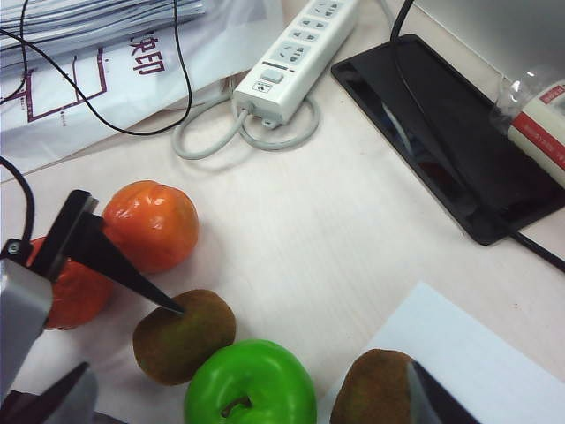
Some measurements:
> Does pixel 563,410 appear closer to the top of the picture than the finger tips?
no
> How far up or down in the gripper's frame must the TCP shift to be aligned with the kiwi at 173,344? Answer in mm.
139 mm down
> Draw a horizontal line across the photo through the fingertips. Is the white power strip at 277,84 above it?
yes
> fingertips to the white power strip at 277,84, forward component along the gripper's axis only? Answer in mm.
349 mm
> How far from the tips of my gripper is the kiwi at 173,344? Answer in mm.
198 mm
